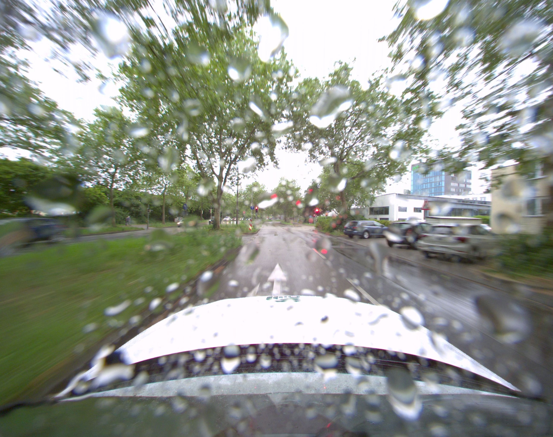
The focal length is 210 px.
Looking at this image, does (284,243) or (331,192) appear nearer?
(284,243)

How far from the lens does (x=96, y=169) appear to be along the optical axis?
2494 centimetres

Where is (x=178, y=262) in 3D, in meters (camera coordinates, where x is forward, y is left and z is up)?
(5.88, 2.89, -1.28)

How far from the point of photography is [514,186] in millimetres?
9900

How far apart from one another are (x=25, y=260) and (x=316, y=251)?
10013 millimetres

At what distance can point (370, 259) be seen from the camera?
7959 mm

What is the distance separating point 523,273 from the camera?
18.0ft

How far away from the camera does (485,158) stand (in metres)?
11.6

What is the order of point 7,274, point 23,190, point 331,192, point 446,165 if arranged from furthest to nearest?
point 331,192 → point 23,190 → point 446,165 → point 7,274

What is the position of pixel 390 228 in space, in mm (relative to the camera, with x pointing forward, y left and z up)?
(11800, -6300, -632)

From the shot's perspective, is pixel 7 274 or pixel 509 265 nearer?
pixel 7 274

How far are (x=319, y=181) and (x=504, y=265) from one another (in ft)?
193

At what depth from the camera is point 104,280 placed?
4119mm

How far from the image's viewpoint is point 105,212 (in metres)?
30.8

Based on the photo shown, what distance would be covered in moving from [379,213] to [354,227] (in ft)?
174

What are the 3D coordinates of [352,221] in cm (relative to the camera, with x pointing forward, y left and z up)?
(1727, -603, -32)

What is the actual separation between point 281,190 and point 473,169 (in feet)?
176

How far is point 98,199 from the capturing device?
93.2 ft

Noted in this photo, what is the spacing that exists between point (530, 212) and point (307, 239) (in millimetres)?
17878

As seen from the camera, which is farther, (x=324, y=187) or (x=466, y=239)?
(x=324, y=187)

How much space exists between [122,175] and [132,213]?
64.9 ft

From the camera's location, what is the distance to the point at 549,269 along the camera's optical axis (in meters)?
5.42

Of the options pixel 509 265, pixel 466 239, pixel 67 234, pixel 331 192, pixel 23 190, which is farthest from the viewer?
pixel 331 192
